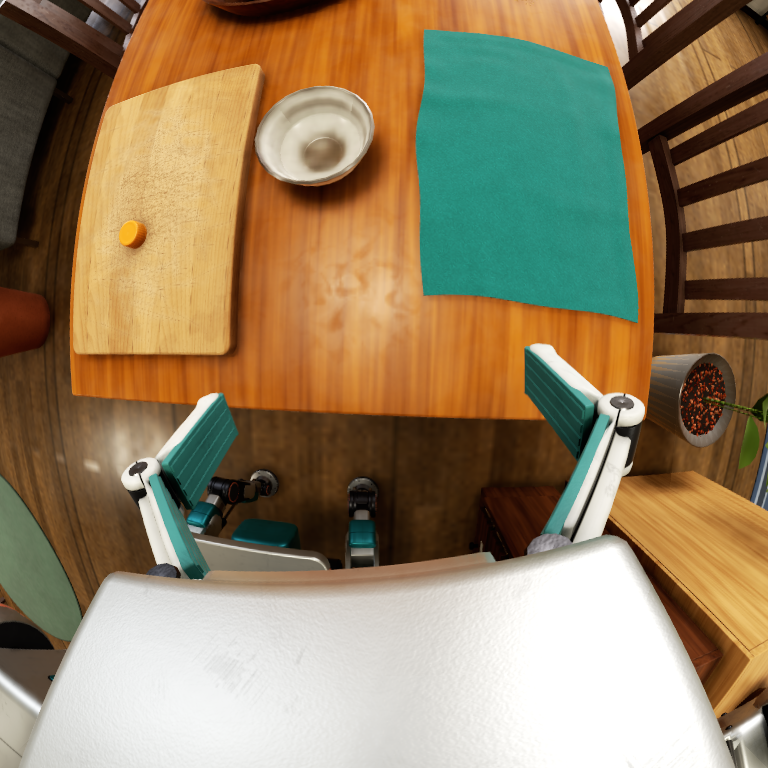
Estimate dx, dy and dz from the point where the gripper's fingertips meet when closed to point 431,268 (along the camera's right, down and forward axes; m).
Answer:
(0.052, -0.119, 0.184)

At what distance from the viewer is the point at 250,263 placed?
36.6 cm

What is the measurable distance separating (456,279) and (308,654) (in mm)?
357

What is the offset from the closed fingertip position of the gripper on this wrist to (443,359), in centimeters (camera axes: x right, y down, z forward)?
(6.5, -2.8, 19.9)

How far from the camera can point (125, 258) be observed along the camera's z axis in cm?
34.8

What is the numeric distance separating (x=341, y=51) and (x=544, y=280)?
0.372 m

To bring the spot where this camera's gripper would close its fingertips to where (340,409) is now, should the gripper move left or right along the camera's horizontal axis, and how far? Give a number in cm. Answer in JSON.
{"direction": "left", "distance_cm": 4.0}

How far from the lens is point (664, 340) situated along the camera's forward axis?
1.033 metres

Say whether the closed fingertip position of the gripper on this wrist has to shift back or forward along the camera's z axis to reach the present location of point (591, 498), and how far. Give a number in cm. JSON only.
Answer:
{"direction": "back", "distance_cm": 9.1}

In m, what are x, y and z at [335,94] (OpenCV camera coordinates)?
(-0.048, -0.284, 0.287)

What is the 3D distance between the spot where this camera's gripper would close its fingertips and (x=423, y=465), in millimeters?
989

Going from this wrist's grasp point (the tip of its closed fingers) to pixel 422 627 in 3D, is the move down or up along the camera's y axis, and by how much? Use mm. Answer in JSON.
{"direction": "down", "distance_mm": 28}

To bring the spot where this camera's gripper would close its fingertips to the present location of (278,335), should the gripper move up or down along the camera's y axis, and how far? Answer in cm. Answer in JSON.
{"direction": "up", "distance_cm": 5.4}

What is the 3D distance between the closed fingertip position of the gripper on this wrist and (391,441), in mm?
959

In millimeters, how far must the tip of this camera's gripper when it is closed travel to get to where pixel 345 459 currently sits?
991

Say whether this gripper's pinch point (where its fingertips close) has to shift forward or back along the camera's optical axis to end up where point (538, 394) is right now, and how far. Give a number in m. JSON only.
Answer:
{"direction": "back", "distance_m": 0.021}

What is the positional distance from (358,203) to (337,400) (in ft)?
0.677

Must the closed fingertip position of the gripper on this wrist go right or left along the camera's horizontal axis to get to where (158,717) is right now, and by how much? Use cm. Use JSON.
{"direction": "left", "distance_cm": 2.4}

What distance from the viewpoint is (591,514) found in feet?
0.256

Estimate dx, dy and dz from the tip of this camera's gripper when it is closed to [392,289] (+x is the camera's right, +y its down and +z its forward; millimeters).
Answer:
(14, -98, 192)
